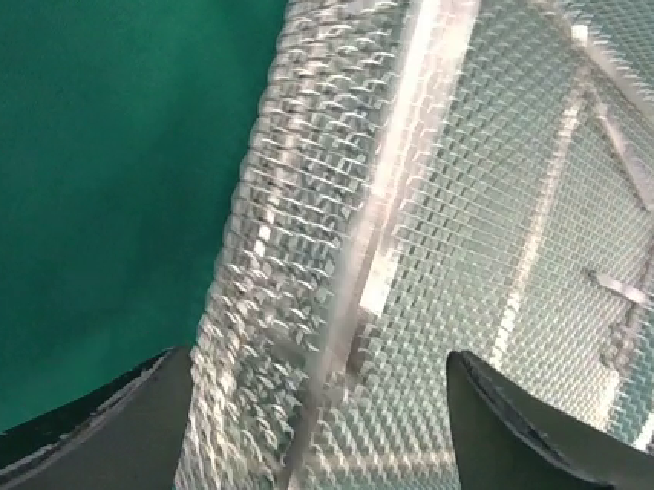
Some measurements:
How far does the surface at <242, 475> lie from the point of view of this shot (mm)? A rough figure will do.
Answer: About 146 millimeters.
How far does the surface at <346, 65> lie from the point of view of this shot (mm)? A rough figure will do.
Answer: About 150 millimeters.
How far does the surface at <567, 37> lie from the point of view of this shot (mm)? A rough figure will do.
Answer: About 278 millimeters.
How far does the surface at <204, 302> lie from the point of view of this shot (mm)? A rough figure will do.
Answer: About 184 millimeters.
